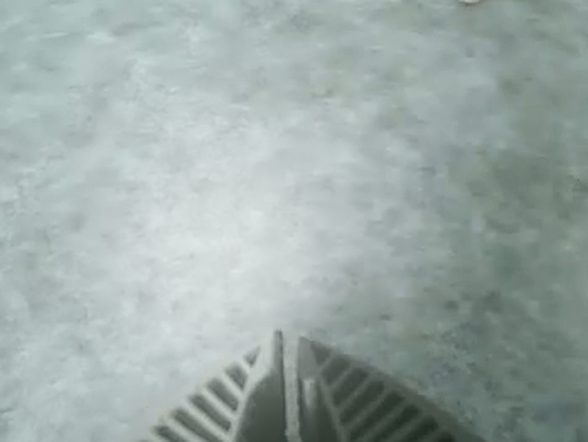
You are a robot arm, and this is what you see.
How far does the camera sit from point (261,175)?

about 15.0 centimeters

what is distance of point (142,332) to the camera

about 14.8 centimeters

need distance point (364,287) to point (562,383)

about 4.1 centimeters

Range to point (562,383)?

about 14.3 centimeters

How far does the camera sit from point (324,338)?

about 14.5 centimeters

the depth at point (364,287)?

about 14.6 centimeters

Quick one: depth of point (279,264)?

about 14.8 centimeters

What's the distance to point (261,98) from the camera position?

about 15.3 centimeters

